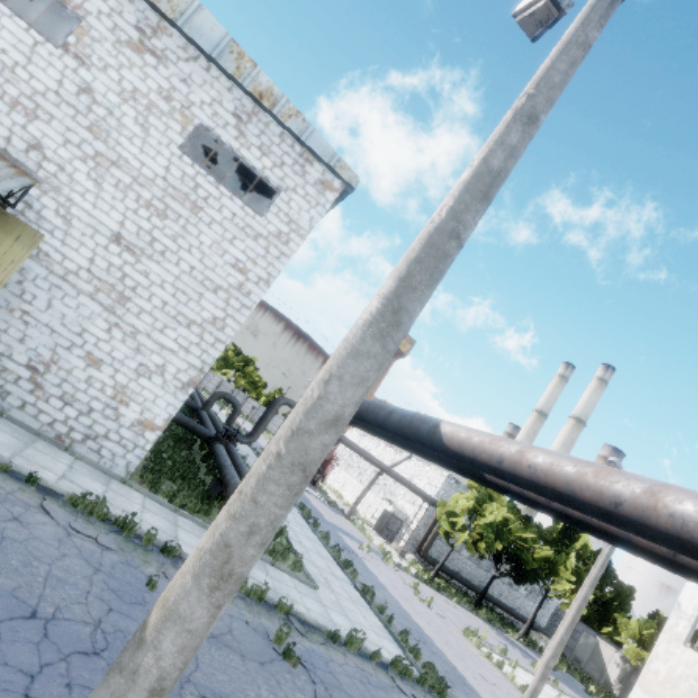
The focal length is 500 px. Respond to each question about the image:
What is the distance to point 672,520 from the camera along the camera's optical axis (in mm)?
4150

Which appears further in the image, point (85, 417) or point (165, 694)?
point (85, 417)

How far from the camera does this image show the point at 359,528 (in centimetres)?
3876

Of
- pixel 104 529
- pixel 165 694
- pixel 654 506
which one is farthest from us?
pixel 104 529

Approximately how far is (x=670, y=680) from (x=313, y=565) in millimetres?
15779

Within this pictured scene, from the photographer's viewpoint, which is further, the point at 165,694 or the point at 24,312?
the point at 24,312

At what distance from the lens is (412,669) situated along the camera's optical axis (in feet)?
42.6

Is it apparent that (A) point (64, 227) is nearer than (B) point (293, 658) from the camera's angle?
No

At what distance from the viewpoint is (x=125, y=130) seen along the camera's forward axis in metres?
14.2

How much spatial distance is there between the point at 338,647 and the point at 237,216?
12.1 metres

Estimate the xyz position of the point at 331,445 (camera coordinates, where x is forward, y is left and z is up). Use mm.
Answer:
(3561, 121, -698)

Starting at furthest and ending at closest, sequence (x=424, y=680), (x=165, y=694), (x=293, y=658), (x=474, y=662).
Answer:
(x=474, y=662) > (x=424, y=680) > (x=293, y=658) > (x=165, y=694)

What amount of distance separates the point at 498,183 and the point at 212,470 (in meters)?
21.2

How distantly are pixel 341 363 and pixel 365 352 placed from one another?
0.19 meters

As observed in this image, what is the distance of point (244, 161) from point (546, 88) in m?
12.5

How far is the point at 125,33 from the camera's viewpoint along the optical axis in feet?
46.7

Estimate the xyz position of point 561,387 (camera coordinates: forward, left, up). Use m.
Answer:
(69.50, -30.17, -5.59)

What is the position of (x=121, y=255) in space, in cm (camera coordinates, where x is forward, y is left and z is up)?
(1418, 620, 250)

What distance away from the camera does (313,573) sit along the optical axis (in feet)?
56.7

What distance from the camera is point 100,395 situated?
14.0 meters

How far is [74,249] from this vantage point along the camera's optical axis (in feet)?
45.3

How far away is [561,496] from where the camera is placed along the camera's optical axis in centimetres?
542

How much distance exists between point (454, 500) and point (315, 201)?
2810 cm
